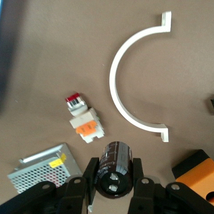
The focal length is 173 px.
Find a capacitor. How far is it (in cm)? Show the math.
Position in the image: (115, 154)
Edge pixels: (113, 141), (113, 197)
Size in the image = 197 − 141 = 56 px
Real size ≈ 5.1 cm
Distance from the camera = focal length × real size ÷ size in the image = 173 × 5.1 ÷ 56 = 15.8 cm
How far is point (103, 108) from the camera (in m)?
0.295
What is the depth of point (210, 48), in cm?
27.0
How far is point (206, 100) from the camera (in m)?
0.292
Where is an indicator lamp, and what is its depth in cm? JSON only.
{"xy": [84, 122], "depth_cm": 27.0}
